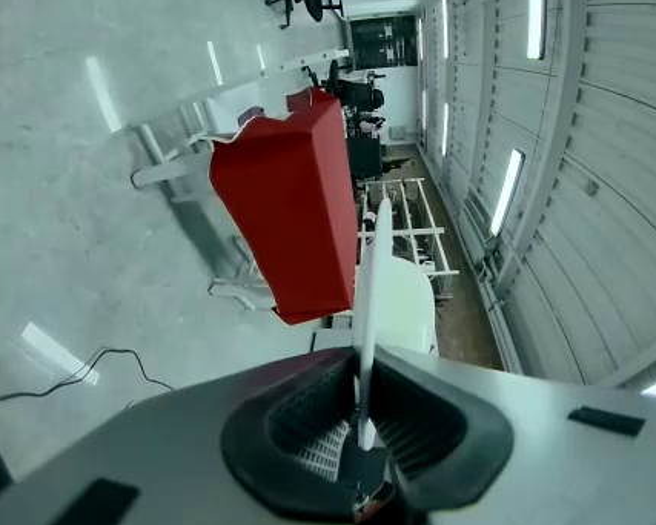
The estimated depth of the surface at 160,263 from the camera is 58 centimeters.
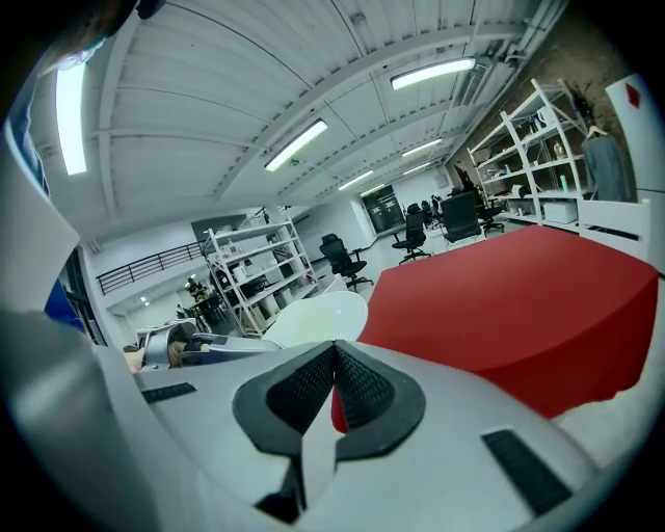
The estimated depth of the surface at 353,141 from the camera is 147 centimeters.
